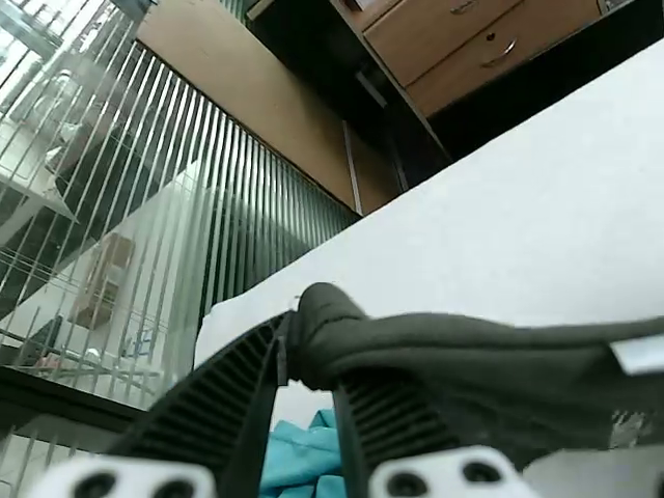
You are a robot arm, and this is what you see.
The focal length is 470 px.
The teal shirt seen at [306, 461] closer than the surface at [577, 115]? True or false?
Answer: true
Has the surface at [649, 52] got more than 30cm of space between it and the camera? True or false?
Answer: true
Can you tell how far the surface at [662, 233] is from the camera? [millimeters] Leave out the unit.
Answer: 382
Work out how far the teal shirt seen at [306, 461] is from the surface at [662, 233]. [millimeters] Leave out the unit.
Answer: 354
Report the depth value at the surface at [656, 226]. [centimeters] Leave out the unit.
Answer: 38.8
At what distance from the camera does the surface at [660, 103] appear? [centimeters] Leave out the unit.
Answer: 44.0
